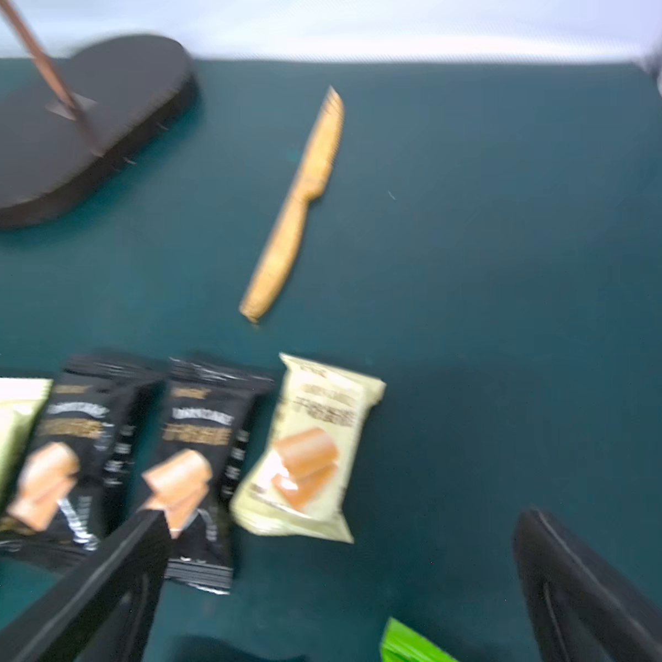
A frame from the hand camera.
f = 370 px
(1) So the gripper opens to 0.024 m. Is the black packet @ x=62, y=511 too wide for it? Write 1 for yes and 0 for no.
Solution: 1
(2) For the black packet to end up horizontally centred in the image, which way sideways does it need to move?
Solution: right
